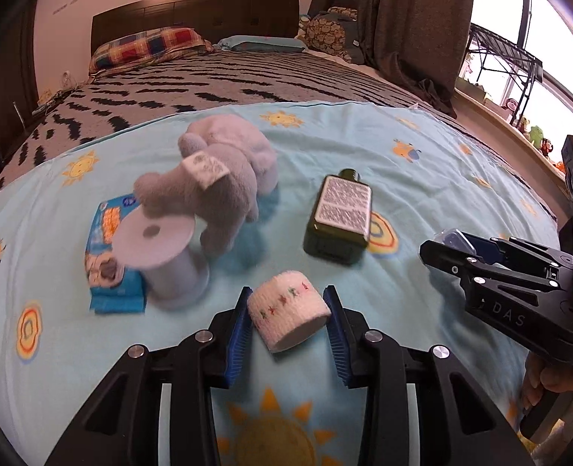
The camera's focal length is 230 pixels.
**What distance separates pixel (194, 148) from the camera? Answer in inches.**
4

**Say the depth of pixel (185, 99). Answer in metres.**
0.35

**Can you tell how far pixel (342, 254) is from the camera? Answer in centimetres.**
14

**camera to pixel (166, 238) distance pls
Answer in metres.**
0.10

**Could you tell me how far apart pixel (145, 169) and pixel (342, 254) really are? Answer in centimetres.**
20

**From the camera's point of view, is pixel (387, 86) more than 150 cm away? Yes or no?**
No.

